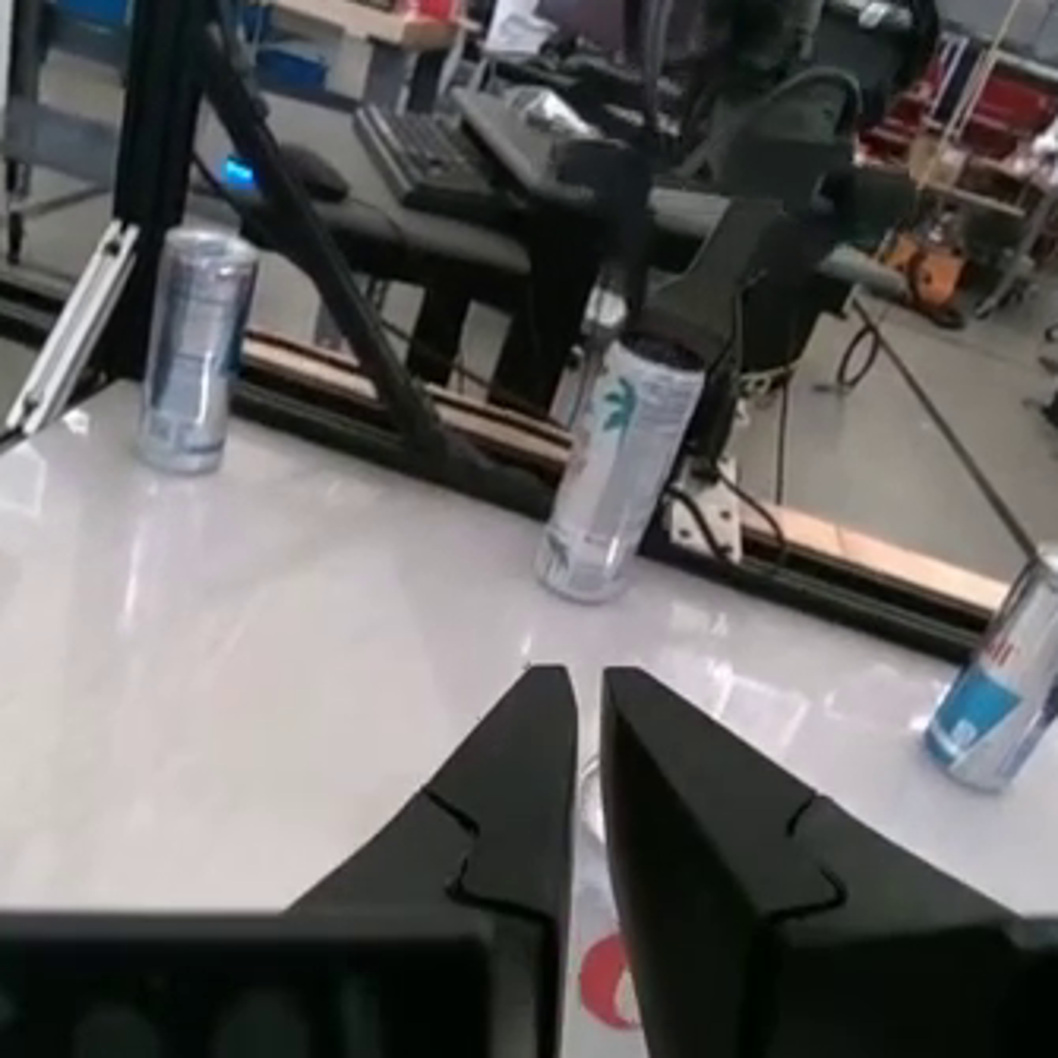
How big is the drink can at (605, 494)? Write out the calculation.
Real span ≈ 16.2 cm
Edges: (569, 595), (661, 343)
Span in pixels = √((661 - 569)² + (595 - 343)²) = 268 px
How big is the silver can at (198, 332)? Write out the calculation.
Real span ≈ 14.5 cm
Edges: (177, 473), (214, 229)
Span in pixels = √((214 - 177)² + (473 - 229)²) = 247 px
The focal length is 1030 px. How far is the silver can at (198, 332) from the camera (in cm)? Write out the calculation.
Depth = focal length · real span / span in pixels = 1030 · 14.5 / 247 = 60.5 cm
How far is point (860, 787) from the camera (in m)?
0.547
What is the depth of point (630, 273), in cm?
56.4
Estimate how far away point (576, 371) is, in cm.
113.3
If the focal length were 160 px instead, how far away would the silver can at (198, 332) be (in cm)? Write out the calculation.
Depth = focal length · real span / span in pixels = 160 · 14.5 / 247 = 9.4 cm
